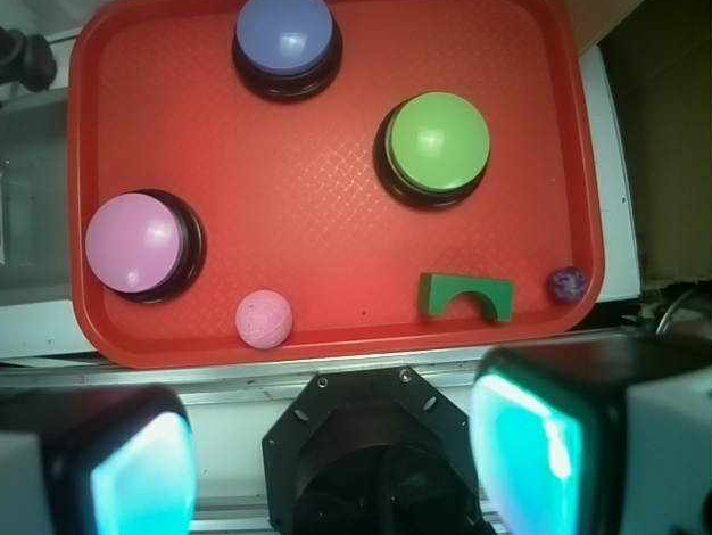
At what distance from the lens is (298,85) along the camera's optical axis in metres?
0.27

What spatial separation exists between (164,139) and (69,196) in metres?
0.08

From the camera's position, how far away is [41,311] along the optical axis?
285 millimetres

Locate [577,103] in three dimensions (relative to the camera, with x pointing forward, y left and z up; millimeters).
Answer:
(294, -176, 130)

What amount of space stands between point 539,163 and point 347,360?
21.9 centimetres

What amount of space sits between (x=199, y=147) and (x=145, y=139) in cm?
4.5

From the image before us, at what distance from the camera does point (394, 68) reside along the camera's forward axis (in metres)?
0.30

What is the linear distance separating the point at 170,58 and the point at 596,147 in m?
0.36

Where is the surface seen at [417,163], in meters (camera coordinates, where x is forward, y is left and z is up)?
(0.257, -0.042, 0.071)

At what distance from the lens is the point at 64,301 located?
285mm

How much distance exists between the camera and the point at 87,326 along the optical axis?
260 mm

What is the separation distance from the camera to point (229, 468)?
27.1 cm

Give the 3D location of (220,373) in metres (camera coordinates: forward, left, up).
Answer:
(0.276, 0.102, -0.080)

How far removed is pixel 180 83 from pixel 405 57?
182 mm

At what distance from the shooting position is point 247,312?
0.25 m

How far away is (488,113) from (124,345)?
337 millimetres

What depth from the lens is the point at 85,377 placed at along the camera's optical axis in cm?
27.5

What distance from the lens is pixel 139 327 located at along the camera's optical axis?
0.898 ft
